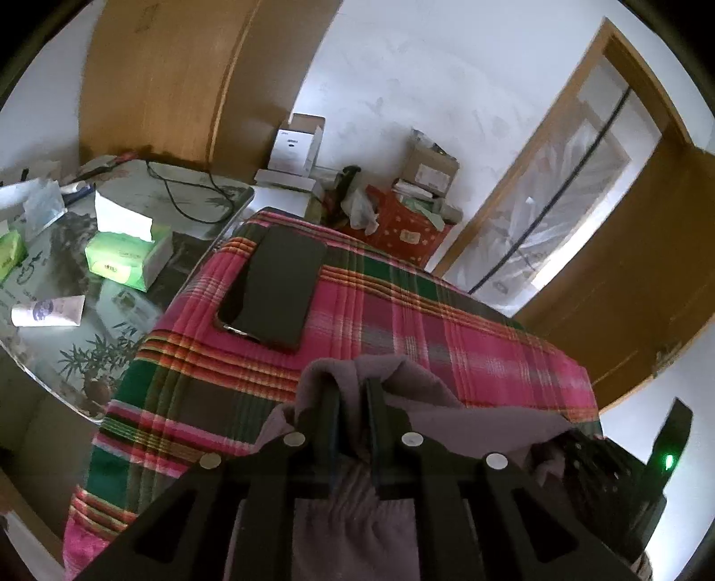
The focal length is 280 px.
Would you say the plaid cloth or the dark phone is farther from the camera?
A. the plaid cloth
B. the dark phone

A. the plaid cloth

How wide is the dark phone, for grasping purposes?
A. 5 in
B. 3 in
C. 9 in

B. 3 in

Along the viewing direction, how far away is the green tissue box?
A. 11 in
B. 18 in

A. 11 in

